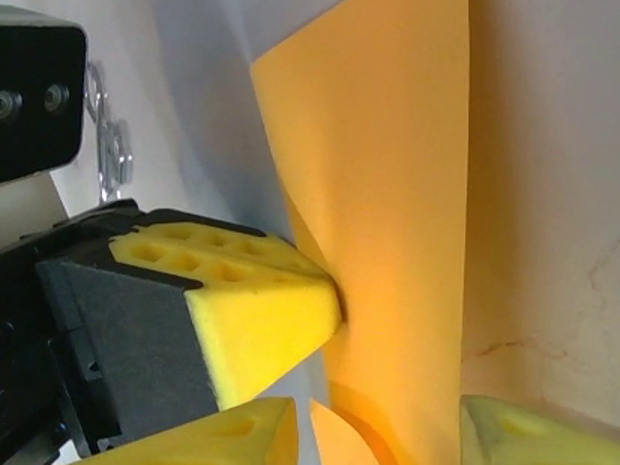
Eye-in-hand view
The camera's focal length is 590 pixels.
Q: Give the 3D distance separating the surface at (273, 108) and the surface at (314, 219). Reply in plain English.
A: The surface at (273, 108) and the surface at (314, 219) sit about 3.6 cm from each other.
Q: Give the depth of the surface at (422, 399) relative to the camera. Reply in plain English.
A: Relative to the camera, the surface at (422, 399) sits at a depth of 12.8 cm.
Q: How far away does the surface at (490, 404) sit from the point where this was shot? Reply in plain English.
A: The depth at the surface at (490, 404) is 8.4 cm.
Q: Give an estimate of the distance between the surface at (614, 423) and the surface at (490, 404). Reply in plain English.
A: A straight line from the surface at (614, 423) to the surface at (490, 404) would be 2.3 cm long.
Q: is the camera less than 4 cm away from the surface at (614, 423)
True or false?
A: false
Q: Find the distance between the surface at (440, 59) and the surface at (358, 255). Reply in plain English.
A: The distance separating the surface at (440, 59) and the surface at (358, 255) is roughly 5.7 cm.
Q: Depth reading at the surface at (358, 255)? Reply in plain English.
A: Relative to the camera, the surface at (358, 255) sits at a depth of 14.5 cm.
